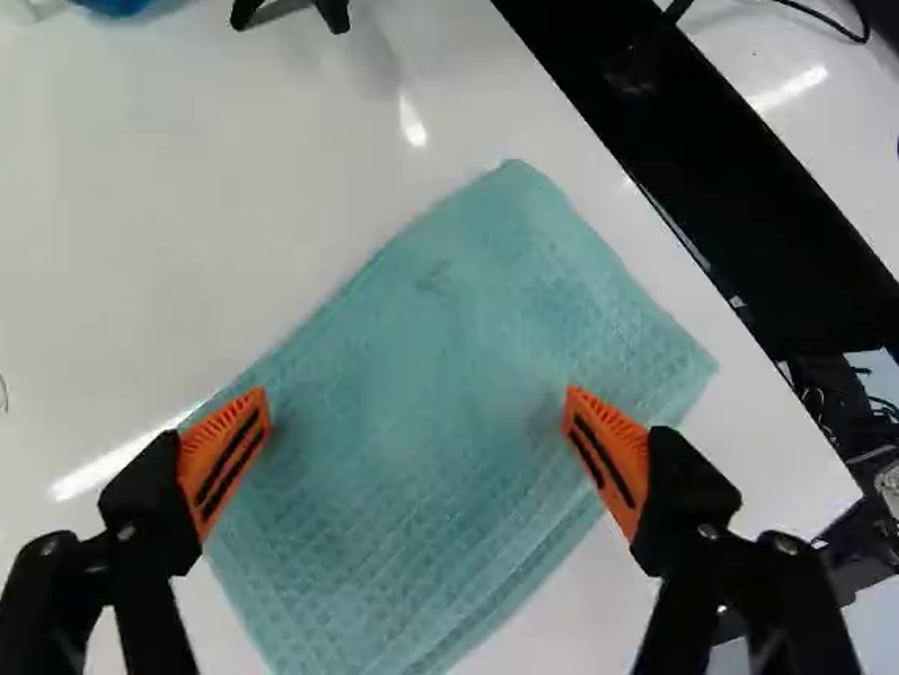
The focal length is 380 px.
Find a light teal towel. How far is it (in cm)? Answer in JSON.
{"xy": [415, 493], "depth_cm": 17.9}
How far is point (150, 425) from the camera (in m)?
0.195
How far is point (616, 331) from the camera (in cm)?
19.1
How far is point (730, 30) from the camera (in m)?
0.236
